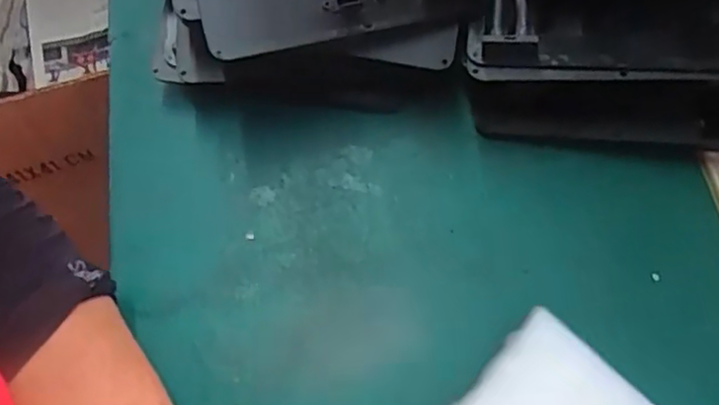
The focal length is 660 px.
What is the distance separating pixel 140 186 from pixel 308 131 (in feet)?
0.305

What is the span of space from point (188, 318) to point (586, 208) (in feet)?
0.662

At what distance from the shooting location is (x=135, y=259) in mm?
327

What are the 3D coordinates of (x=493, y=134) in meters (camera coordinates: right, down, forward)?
(0.069, -0.036, 0.344)

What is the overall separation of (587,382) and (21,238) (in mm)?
247

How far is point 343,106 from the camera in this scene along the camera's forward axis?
35.7cm

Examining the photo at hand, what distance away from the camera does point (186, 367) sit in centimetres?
31.6

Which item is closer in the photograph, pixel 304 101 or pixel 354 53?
pixel 354 53

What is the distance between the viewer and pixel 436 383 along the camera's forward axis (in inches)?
12.30

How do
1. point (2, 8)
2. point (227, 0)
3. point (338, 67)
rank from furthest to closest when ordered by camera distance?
point (2, 8)
point (338, 67)
point (227, 0)

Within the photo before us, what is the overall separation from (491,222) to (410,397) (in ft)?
0.302

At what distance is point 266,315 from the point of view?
32.3cm

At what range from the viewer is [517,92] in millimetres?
340

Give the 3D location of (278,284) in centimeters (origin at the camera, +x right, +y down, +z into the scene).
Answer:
(-4.1, 4.0, 32.7)

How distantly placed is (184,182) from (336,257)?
89 mm

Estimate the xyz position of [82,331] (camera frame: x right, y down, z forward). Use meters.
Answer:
(-0.112, 0.051, 0.265)

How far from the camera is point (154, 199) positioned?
337 millimetres

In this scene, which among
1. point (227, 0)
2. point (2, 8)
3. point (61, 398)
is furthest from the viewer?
point (2, 8)

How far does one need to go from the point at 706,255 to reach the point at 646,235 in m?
0.028

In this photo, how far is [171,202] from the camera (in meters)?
0.337

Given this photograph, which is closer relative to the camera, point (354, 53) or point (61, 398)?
point (61, 398)

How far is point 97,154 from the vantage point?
55.9cm
